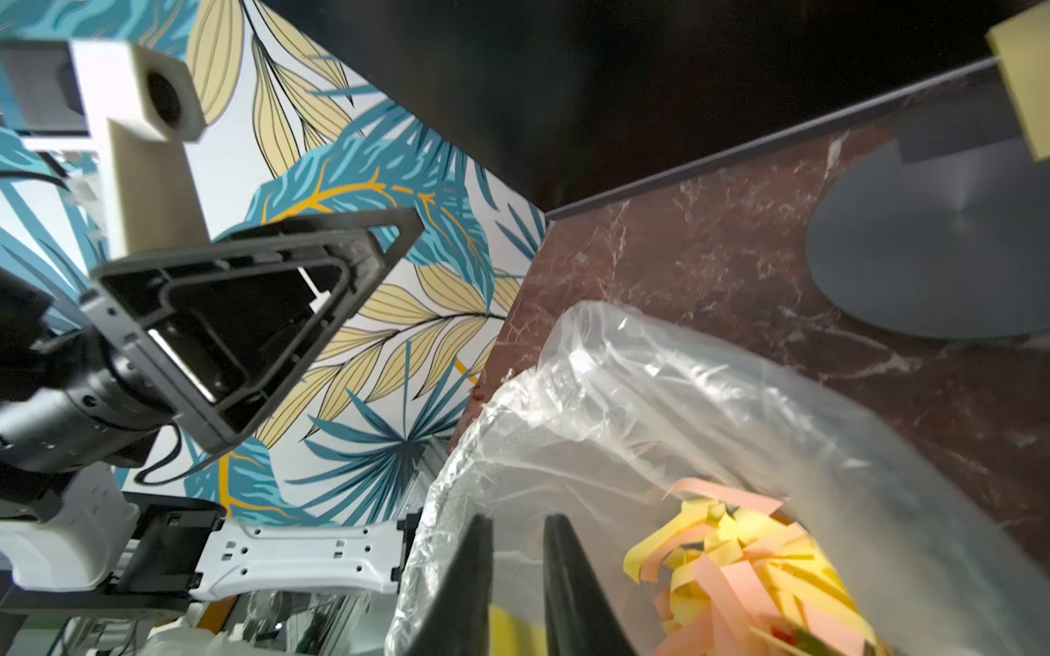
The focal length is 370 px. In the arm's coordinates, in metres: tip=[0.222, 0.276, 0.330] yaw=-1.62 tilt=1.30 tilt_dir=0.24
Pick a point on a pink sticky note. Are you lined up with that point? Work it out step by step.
Pink sticky note: at (763, 504)
Where the gripper would land, going straight down: (818, 613)
Gap right in the picture ≈ 0.002 m
Gap up in the picture ≈ 0.053 m
Picture right, in the arm's axes = (cos(yaw), sin(yaw)) = (cos(-1.62), sin(-1.62)) = (-0.049, -0.999)
Picture up, in the arm's axes = (-sin(yaw), cos(yaw)) = (0.999, -0.049)
Move = gap right × picture right + gap up × picture up = 0.002 × (-0.049, -0.999) + 0.053 × (0.999, -0.049) = (0.053, -0.005) m
New position = tip + move = (0.222, 0.276) + (0.053, -0.005) = (0.275, 0.271) m
Distance to move = √(0.053² + (-0.005)²) = 0.053 m
Lined up (within 0.02 m)? 0.053 ≥ 0.02, so no
